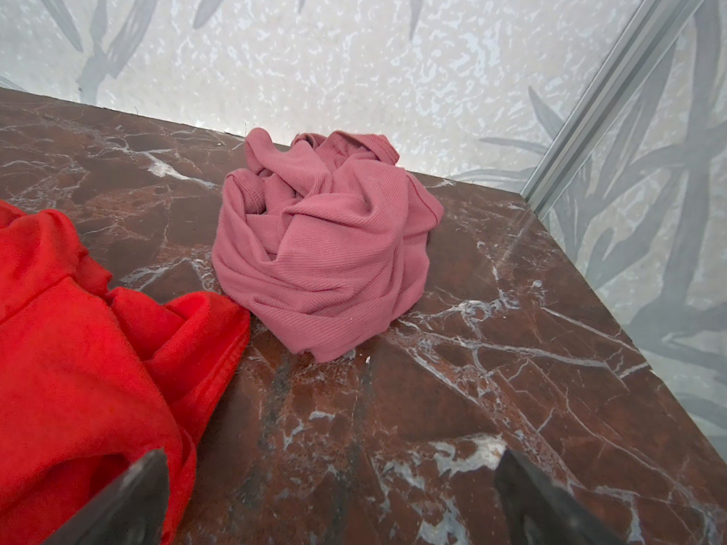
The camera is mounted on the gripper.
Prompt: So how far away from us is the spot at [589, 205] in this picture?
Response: Approximately 44.9 cm.

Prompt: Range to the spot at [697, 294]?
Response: Approximately 33.4 cm.

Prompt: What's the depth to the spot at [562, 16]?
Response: Approximately 39.0 cm.

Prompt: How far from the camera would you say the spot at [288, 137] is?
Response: Approximately 43.0 cm.

